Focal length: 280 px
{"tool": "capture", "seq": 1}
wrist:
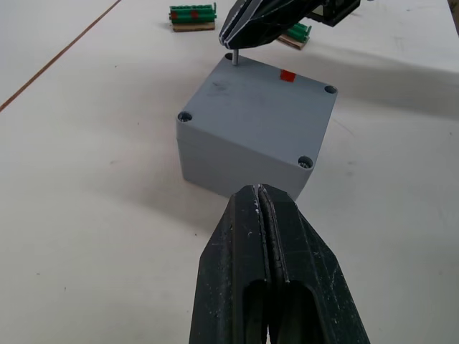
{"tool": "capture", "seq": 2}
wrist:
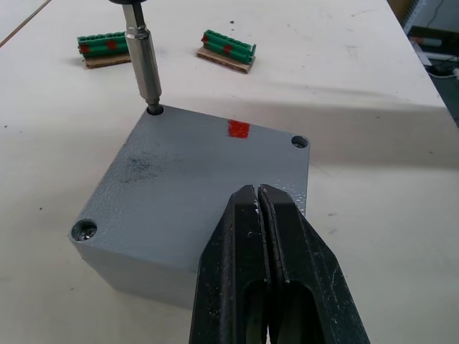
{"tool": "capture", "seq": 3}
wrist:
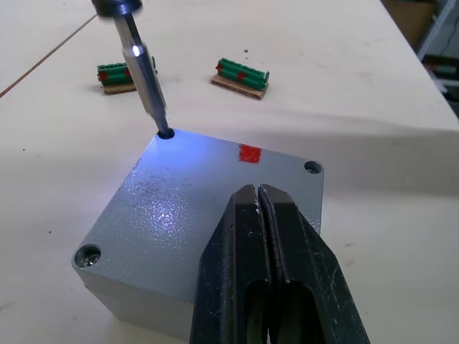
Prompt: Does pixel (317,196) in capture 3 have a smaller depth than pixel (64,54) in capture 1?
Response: yes

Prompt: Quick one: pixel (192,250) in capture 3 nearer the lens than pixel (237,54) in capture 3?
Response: yes

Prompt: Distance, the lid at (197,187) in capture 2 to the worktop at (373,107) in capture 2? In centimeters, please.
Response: roughly 19.7 centimeters

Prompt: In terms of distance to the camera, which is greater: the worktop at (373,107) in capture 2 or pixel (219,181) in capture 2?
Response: the worktop at (373,107) in capture 2

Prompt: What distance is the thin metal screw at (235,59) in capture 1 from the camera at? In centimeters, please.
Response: roughly 17.6 centimeters

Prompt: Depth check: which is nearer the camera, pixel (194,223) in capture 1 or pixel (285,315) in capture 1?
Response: pixel (285,315) in capture 1

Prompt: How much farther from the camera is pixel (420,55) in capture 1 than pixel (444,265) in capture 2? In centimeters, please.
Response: 14.2 centimeters

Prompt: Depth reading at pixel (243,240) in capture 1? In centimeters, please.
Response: roughly 6.6 centimeters

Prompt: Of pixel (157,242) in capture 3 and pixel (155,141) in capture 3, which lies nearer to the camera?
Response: pixel (157,242) in capture 3

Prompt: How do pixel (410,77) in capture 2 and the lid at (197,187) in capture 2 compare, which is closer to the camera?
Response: the lid at (197,187) in capture 2

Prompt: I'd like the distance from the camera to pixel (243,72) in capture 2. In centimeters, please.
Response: roughly 24.5 centimeters

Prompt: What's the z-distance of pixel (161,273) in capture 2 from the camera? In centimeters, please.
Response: roughly 9.6 centimeters

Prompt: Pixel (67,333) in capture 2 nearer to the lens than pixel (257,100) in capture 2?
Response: yes

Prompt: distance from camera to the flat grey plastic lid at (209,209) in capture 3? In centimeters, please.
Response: roughly 10.6 centimeters

